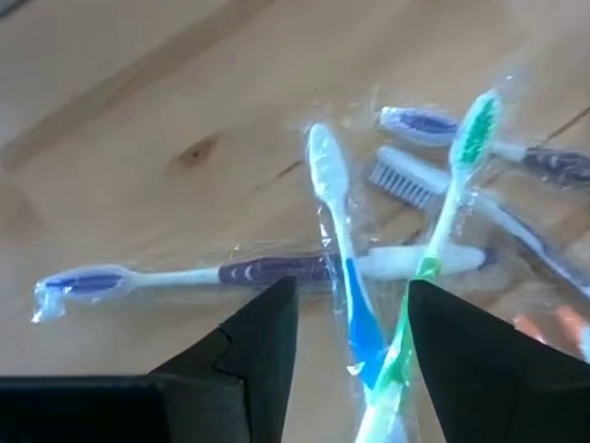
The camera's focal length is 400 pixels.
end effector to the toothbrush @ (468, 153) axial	7.6 cm
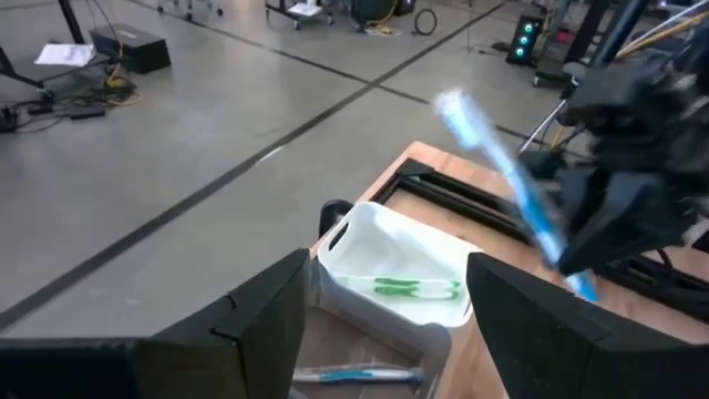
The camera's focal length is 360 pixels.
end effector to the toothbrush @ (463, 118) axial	11.4 cm
